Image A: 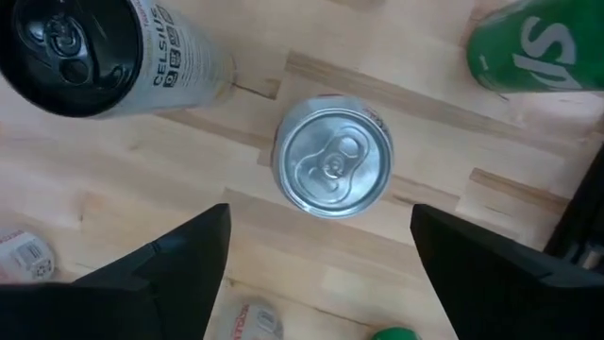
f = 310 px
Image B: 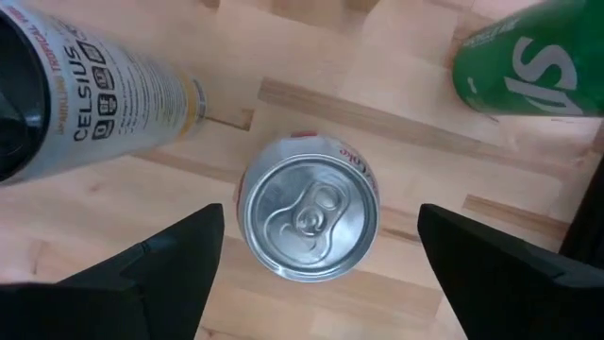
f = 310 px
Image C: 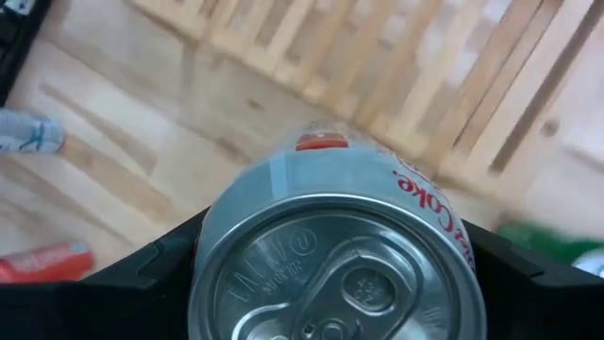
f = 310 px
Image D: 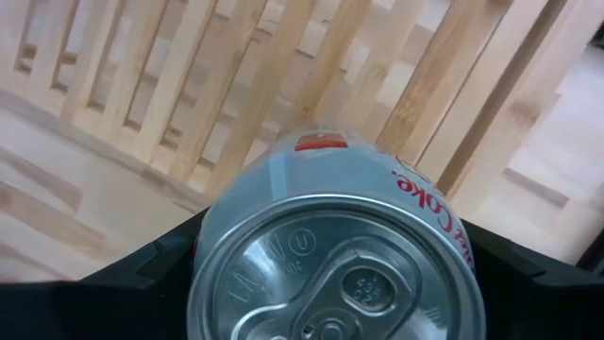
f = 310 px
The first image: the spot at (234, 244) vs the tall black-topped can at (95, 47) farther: the spot at (234, 244)
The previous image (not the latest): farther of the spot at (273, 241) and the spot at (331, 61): the spot at (331, 61)
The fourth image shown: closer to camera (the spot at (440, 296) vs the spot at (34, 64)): the spot at (440, 296)
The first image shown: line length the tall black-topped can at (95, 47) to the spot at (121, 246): 10in
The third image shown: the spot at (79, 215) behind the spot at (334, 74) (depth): 9in
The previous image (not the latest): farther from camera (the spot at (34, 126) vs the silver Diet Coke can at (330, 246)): the spot at (34, 126)
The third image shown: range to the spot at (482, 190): 8in
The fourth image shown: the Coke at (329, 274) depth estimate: 2in
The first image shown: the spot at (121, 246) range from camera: 12in
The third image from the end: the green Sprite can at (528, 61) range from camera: 6in
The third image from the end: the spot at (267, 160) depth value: 5in
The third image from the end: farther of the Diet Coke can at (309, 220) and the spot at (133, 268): the Diet Coke can at (309, 220)
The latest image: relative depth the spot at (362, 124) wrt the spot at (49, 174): -9in
